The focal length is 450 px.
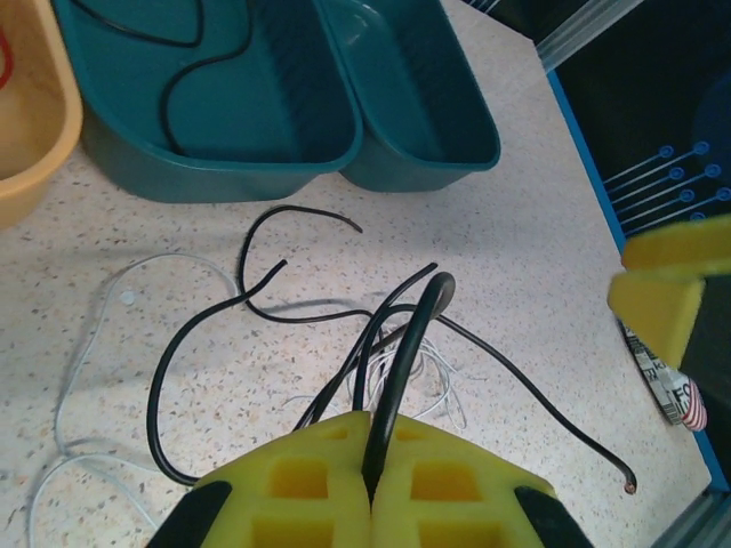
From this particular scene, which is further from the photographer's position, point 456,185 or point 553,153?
point 553,153

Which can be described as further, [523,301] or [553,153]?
[553,153]

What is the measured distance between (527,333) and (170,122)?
0.36 metres

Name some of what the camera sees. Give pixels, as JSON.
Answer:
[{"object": "cables", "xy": [402, 365]}, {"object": "black cable", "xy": [407, 344]}]

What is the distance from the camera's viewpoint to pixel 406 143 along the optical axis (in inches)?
16.55

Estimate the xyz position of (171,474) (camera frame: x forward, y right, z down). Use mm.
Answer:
(216, -95, 99)

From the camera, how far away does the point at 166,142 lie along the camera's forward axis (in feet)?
0.90

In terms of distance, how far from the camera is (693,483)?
0.53m

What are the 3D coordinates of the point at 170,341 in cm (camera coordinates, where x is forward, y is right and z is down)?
(23.9, -10.5, 3.7)

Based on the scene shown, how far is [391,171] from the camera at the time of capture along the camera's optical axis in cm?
33.2

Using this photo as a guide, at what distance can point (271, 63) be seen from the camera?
0.35 meters

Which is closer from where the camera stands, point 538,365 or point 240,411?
point 240,411

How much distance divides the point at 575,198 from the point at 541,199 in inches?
3.68

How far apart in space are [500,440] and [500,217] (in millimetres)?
234

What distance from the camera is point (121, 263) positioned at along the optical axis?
23.8 cm

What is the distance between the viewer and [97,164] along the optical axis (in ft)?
0.78

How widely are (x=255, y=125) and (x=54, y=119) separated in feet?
0.47

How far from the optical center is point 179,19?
31.4 cm
